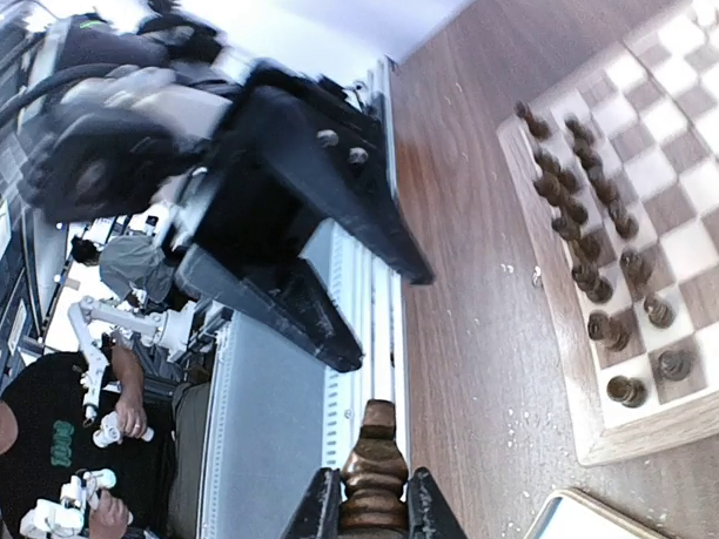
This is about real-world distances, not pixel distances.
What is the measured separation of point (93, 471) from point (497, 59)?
1.172m

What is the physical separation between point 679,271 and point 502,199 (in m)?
0.185

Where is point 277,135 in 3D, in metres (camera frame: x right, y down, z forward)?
(-0.027, -0.045, 0.127)

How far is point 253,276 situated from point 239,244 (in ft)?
0.072

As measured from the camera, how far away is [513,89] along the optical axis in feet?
1.213

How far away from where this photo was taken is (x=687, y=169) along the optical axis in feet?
0.596

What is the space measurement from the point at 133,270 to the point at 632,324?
10.008 feet

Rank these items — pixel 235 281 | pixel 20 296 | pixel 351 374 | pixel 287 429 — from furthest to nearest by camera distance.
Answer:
pixel 20 296 > pixel 287 429 > pixel 351 374 > pixel 235 281

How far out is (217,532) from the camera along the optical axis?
556 millimetres

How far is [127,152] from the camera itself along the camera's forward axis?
99 millimetres

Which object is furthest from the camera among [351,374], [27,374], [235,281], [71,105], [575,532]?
[27,374]

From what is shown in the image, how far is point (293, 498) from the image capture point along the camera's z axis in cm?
42.2

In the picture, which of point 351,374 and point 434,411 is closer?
point 434,411

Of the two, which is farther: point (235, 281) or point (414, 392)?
point (414, 392)

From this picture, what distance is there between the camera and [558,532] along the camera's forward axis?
0.192 m

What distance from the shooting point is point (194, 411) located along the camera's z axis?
2.802 ft

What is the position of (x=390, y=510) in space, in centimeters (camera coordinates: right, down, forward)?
(0.6, 5.0, 7.3)

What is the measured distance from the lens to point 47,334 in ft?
8.695

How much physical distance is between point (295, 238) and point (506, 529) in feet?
0.779

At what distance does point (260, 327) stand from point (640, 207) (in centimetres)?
60.0

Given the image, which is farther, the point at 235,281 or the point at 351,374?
the point at 351,374

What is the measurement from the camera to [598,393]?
0.633ft

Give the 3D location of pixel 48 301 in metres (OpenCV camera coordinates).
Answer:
(-2.723, 0.274, 2.761)
